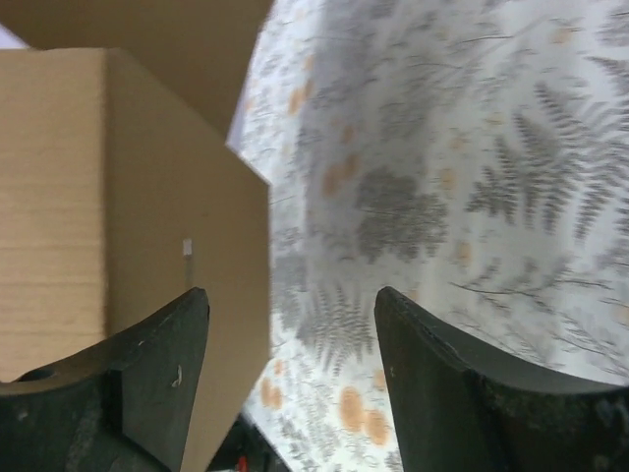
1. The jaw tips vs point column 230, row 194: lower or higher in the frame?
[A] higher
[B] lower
B
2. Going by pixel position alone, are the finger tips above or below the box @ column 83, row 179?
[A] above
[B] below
B
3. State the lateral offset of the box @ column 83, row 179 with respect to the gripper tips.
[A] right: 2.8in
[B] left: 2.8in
B
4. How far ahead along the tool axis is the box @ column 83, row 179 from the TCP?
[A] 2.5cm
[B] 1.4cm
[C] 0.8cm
A
